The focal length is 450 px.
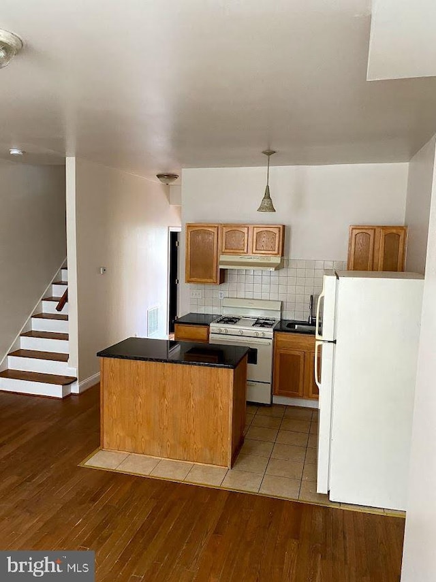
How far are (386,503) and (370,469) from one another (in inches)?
10.2

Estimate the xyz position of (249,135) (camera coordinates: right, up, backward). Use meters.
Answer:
(0.27, 1.31, -3.80)

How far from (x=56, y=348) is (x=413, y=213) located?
4.42m

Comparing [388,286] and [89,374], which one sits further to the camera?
[89,374]

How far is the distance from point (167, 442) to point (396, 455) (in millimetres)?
1782

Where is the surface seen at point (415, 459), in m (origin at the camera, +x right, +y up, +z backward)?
(0.76, -0.65, -1.75)

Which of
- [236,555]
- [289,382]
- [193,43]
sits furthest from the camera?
[289,382]

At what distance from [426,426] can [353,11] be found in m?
1.57

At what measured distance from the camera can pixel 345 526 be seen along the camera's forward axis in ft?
9.77

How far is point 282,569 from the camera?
256 centimetres

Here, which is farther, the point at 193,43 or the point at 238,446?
the point at 238,446

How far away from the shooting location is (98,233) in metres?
5.65

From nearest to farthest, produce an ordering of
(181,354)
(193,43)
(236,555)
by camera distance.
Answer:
1. (193,43)
2. (236,555)
3. (181,354)

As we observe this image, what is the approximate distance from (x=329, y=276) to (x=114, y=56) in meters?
1.93

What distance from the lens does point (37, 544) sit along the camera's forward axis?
8.82 ft

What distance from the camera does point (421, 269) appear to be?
384 centimetres

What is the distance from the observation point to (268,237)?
5.20 m

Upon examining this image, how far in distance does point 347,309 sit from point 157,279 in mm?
4866

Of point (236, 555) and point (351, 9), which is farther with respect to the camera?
point (236, 555)

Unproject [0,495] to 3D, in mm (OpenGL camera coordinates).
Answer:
(-1551, -1456, -3232)

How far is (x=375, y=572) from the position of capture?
2.56 metres

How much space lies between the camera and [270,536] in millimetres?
2852

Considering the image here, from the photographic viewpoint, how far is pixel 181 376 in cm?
369
